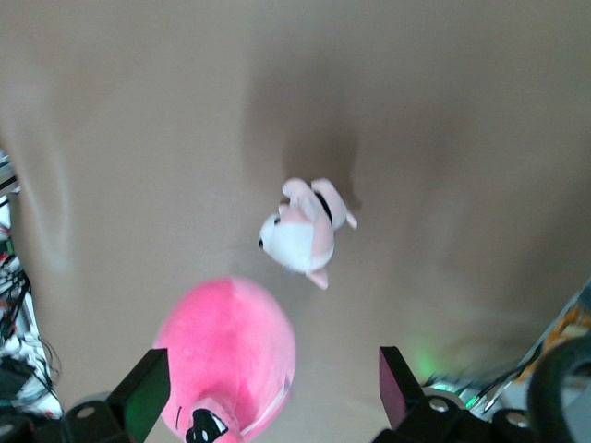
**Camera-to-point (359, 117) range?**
57.8 centimetres

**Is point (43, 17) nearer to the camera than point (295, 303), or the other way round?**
point (43, 17)

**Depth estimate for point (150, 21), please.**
50.6 centimetres

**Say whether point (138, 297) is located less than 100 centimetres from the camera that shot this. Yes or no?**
yes

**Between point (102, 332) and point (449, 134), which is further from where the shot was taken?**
point (102, 332)

